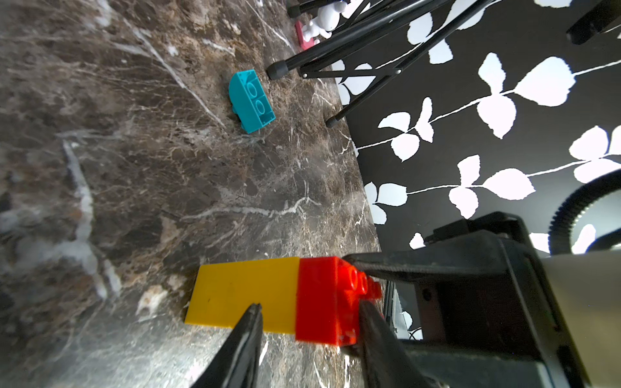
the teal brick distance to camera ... 8 in
